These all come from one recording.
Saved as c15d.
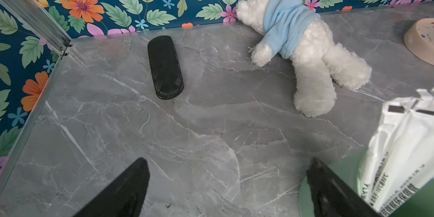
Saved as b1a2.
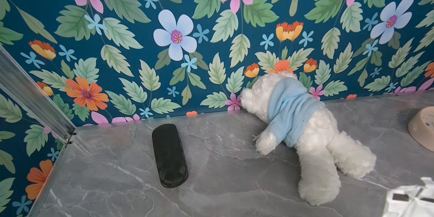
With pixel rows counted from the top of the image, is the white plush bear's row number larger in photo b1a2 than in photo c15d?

yes

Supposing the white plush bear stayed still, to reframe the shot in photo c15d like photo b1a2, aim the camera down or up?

up

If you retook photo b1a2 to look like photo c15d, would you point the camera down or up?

down

